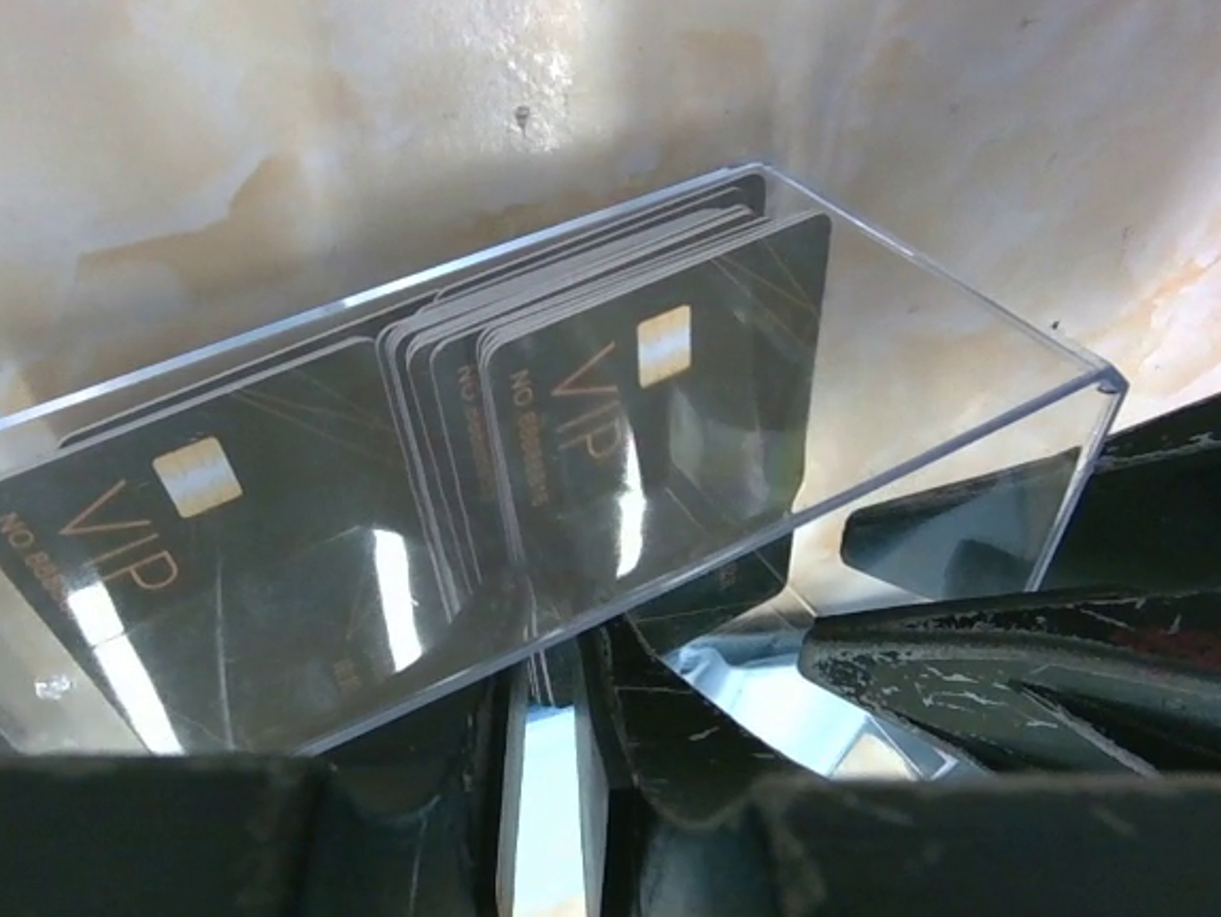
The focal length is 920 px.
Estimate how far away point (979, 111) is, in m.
0.15
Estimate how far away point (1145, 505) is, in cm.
12.4
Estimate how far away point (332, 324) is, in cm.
12.6
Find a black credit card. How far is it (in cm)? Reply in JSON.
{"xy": [149, 535], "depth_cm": 11.9}
